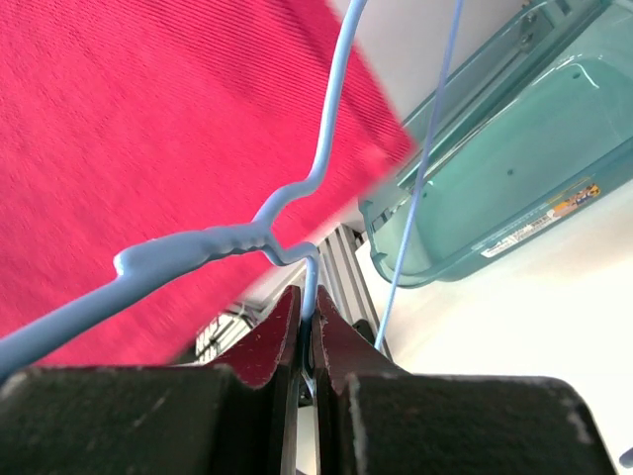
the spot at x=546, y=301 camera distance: 398 mm
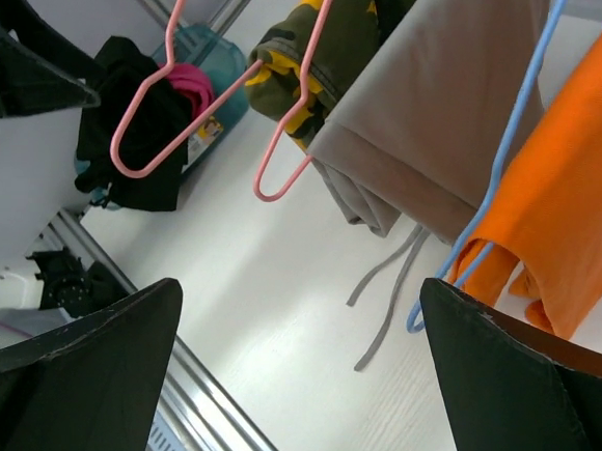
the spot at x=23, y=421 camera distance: 67 mm
